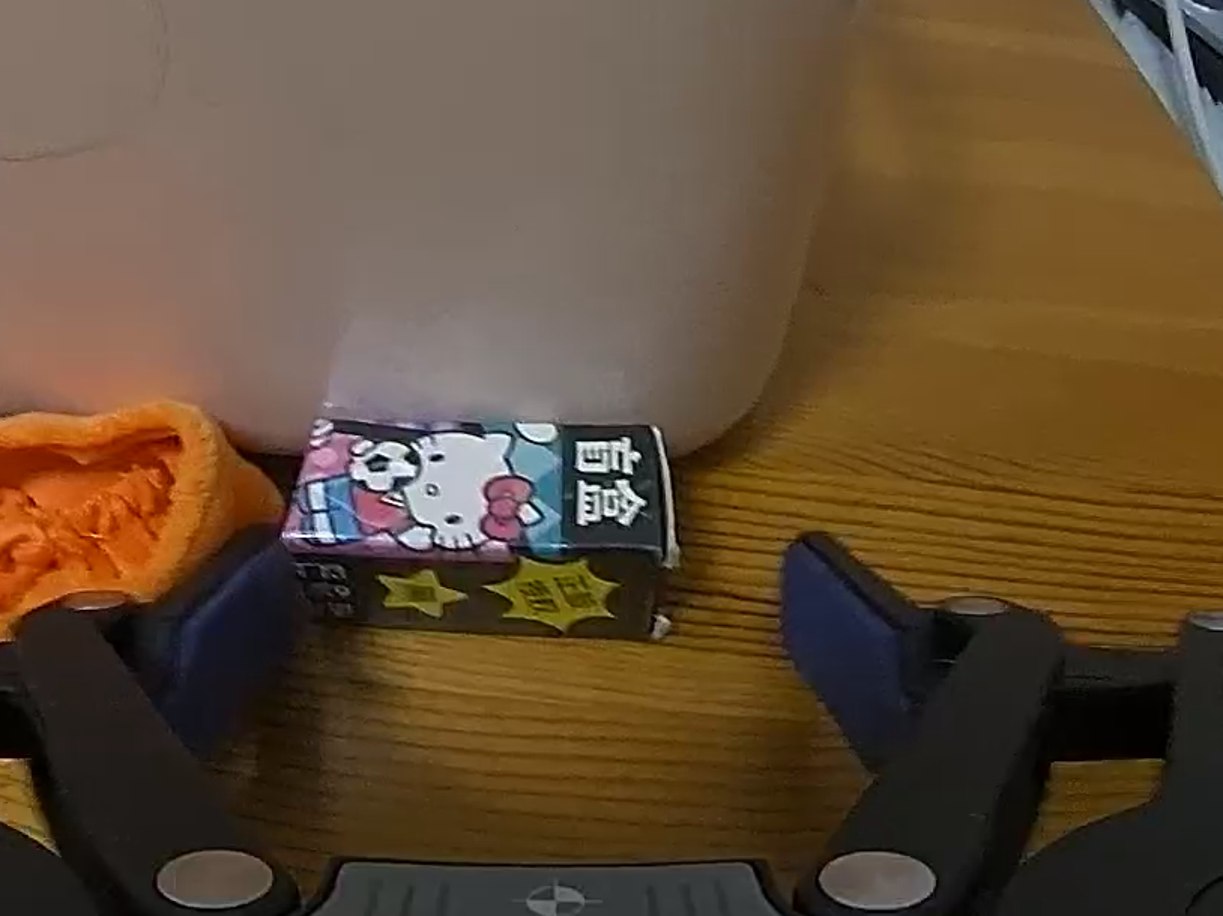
What's the grasp width for the cartoon box in millimetres?
Answer: Approximately 30 mm
Give the depth of the cartoon box relative to the camera. [millimetres]
Answer: Approximately 147 mm
From end to end, how long is the cartoon box in millimetres?
Answer: Approximately 52 mm
